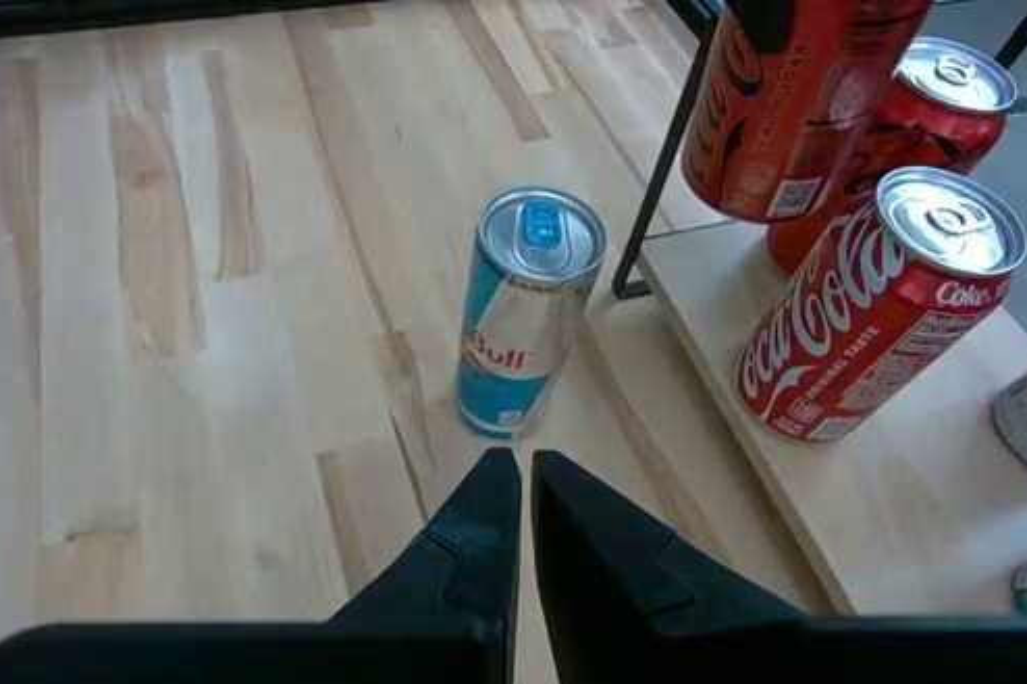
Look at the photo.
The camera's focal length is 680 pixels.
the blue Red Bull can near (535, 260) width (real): 1.9 inches
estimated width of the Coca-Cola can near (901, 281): 2.5 inches
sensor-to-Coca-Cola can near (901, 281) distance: 9.4 inches
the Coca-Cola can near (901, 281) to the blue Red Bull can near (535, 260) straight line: 5.2 inches
